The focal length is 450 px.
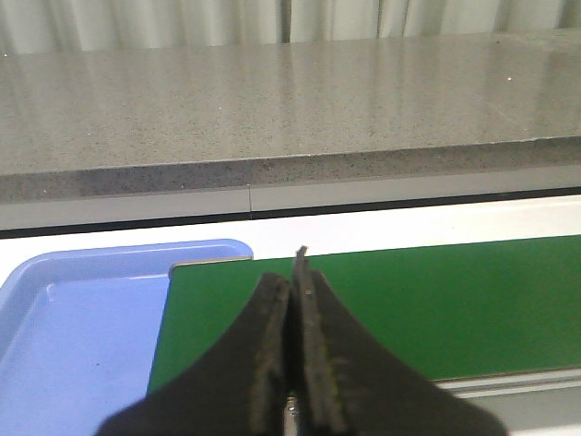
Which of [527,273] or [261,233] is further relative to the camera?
[261,233]

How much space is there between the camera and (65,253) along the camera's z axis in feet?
1.70

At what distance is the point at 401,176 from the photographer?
600 mm

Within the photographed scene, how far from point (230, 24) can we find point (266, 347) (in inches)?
43.87

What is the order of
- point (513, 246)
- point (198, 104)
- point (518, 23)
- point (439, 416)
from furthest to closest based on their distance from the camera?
point (518, 23) > point (198, 104) > point (513, 246) > point (439, 416)

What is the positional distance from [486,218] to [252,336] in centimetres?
59.0

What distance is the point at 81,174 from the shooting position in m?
0.56

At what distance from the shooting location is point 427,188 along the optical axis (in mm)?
622

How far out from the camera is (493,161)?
23.50 inches

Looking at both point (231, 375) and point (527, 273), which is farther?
point (527, 273)

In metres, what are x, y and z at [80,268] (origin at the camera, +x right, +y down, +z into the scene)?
(-0.236, 0.057, 0.515)

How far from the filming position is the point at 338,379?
2.76 inches

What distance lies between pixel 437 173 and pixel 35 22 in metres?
0.98

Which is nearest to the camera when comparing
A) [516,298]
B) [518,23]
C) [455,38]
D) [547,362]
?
[547,362]

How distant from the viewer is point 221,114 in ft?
2.30

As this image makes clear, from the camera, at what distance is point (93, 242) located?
1.914 feet

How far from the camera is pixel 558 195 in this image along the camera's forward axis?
25.57 inches

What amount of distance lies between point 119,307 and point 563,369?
407 mm

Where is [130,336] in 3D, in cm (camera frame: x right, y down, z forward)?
(-15.7, 11.6, 45.2)

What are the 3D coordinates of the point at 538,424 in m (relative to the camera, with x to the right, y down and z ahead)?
(0.194, 0.161, 0.364)

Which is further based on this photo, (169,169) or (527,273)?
(169,169)

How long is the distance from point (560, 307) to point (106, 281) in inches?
17.78

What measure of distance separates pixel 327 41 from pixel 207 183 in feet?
2.19
